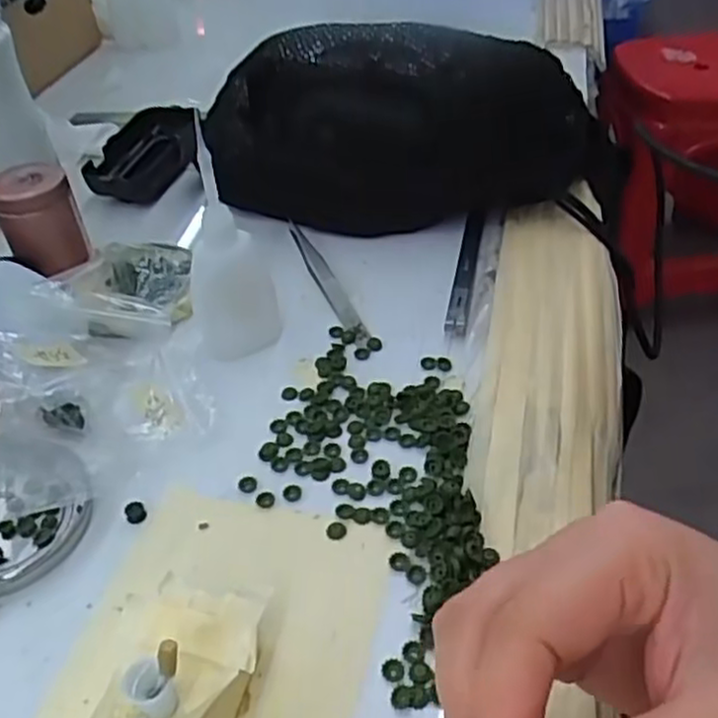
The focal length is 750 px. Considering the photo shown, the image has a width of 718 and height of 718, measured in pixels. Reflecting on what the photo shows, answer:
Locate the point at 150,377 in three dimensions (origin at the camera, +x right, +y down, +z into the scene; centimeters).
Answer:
(-10.9, 1.0, 39.1)

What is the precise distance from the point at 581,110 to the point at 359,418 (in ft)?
0.85

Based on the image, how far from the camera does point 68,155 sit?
57.9 centimetres

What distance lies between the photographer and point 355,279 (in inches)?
17.42

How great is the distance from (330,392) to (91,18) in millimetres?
582

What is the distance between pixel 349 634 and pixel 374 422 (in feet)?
0.35

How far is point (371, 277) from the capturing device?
1.465 feet

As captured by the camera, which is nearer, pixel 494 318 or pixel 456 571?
pixel 456 571

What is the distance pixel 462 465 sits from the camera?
332 millimetres

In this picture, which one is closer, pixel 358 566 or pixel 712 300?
pixel 358 566

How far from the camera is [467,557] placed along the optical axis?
0.960 feet

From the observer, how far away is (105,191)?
51.8 cm

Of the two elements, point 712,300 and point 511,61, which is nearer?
point 511,61

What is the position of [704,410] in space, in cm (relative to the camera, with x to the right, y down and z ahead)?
(68.3, 10.2, 147.4)

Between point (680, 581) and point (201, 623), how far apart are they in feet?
0.50

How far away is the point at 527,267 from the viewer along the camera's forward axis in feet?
1.43

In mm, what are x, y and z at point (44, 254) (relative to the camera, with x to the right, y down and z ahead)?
(-187, -62, 445)

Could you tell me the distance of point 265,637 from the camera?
0.28 metres

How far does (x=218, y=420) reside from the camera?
1.166 feet

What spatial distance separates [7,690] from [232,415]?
0.15 meters

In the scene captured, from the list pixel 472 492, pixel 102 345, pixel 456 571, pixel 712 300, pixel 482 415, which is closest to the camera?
pixel 456 571

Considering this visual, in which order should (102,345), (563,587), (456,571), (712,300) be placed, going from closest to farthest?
(563,587) < (456,571) < (102,345) < (712,300)
